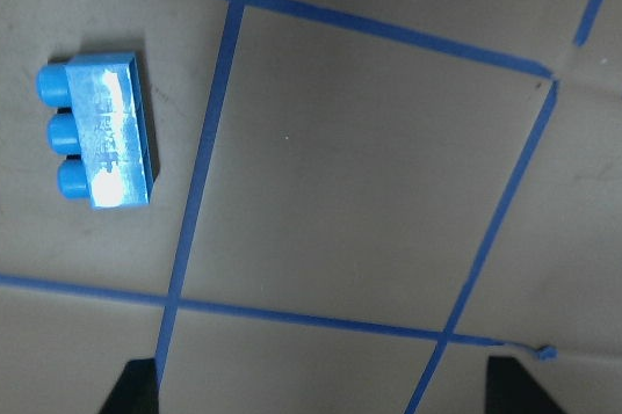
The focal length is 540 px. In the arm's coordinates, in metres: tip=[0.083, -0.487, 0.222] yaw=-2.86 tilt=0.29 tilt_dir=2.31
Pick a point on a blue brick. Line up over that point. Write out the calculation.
Blue brick: at (107, 129)
Going straight down, the gripper lands at: (257, 132)
Offset right in the image ≈ -0.094 m
Offset up in the image ≈ 0.018 m
Image right, in the arm's axes = (cos(yaw), sin(yaw)) = (cos(-2.86), sin(-2.86)) = (-0.961, -0.278)
Image up, in the arm's axes = (-sin(yaw), cos(yaw)) = (0.278, -0.961)
Move = offset right · image right + offset up · image up = -0.094 · (-0.961, -0.278) + 0.018 · (0.278, -0.961) = (0.095, 0.009) m
New position = tip + move = (0.083, -0.487) + (0.095, 0.009) = (0.178, -0.478) m
Distance to move = √(0.095² + 0.009²) = 0.095 m
Lined up already (within 0.02 m)? 0.095 ≥ 0.02, so no
